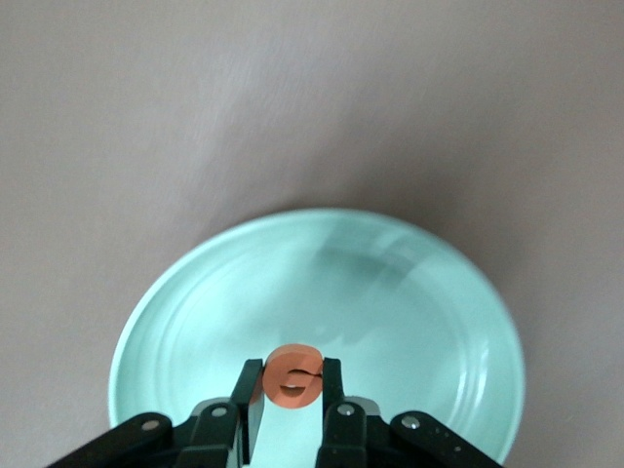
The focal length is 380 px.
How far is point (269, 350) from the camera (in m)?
0.19
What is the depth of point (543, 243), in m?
0.19
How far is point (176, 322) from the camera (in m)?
0.18
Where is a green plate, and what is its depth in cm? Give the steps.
Position in the image: (356, 285)
Endpoints: (136, 308), (520, 345)
Span in the image = sqrt((520 - 136)^2 + (345 - 308)^2) = 386 px
Real span: about 17.4 cm
Distance = focal length * real span / span in the image = 380 * 17.4 / 386 = 17.1 cm
